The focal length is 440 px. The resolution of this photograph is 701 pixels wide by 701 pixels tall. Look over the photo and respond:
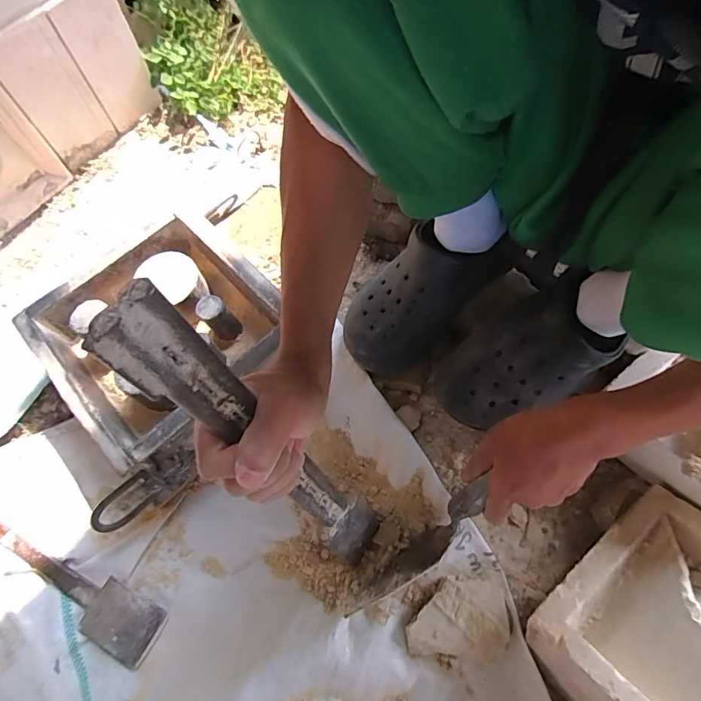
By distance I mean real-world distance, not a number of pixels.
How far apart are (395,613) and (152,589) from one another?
0.265m

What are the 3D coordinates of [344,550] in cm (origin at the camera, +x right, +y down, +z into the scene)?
(-0.7, 20.2, 44.8)

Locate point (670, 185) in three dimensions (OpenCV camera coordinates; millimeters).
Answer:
(170, -88, 235)

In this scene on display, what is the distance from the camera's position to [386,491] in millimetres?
504

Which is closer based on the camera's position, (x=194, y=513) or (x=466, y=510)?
(x=466, y=510)

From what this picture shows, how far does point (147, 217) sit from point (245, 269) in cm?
31.7

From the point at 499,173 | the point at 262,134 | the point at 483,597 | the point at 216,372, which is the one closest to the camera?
the point at 216,372

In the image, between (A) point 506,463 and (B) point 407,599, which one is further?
(B) point 407,599

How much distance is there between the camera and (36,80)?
61.1 centimetres

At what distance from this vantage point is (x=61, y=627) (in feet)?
1.509

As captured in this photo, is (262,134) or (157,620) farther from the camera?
(262,134)

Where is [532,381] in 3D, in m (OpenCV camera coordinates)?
(0.192, 0.032, 0.467)

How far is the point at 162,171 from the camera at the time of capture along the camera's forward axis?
0.732 meters

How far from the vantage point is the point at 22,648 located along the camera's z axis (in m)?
0.446

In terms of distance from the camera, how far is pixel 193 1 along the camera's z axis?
74.6cm

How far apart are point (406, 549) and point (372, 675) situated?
119 mm

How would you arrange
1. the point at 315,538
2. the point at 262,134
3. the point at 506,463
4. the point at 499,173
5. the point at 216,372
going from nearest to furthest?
the point at 216,372 → the point at 499,173 → the point at 506,463 → the point at 315,538 → the point at 262,134

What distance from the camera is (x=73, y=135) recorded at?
2.265 ft

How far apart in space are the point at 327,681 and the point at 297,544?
0.128m

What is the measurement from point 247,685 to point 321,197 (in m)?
0.463

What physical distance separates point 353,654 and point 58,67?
842mm

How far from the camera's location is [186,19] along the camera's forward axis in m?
0.728

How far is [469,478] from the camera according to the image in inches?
17.36
